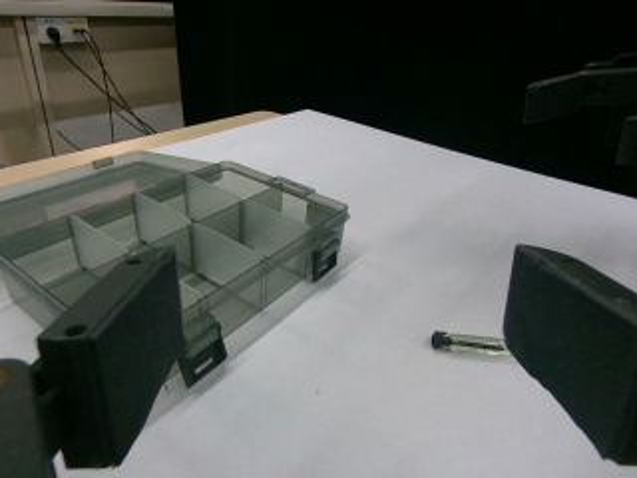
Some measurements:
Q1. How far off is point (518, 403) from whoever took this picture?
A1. 23.3 cm

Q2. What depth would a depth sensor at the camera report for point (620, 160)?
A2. 21.7 cm

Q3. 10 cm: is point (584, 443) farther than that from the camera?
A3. yep

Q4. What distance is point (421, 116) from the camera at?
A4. 100.5 cm

